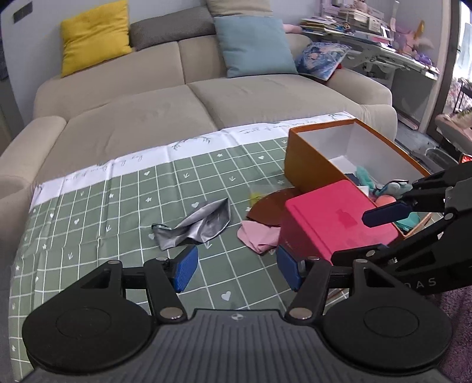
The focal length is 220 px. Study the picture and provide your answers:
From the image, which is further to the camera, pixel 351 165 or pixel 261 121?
pixel 261 121

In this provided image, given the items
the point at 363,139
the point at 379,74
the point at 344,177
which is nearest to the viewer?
the point at 344,177

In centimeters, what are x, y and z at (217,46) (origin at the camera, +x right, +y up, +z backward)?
(-11.3, 84.7, -103.0)

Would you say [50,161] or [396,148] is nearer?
[396,148]

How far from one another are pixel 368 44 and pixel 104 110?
147.2cm

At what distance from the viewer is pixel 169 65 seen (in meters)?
1.01

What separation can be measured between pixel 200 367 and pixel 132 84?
1.26 meters

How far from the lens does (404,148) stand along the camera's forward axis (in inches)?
51.27

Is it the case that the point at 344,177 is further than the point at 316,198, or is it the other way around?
the point at 344,177

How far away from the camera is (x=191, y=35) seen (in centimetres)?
98.5

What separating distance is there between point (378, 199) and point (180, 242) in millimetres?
360

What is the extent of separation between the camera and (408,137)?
1.44m

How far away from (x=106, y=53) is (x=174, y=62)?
1.301 feet

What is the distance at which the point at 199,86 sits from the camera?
0.94 m

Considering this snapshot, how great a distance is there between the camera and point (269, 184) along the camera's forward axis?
45.8cm

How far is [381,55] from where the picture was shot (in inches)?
37.35

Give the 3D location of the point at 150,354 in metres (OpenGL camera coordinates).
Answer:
(-0.022, -0.040, -0.042)

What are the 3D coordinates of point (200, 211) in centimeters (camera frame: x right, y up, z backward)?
(-6.1, -2.4, -36.2)

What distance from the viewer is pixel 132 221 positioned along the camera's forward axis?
1.287 feet

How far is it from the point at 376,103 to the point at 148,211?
113.2cm

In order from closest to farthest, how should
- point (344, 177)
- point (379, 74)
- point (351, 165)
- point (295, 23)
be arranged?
point (344, 177), point (351, 165), point (295, 23), point (379, 74)

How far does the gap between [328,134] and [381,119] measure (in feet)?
2.36

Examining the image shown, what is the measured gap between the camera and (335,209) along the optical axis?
9.95 inches
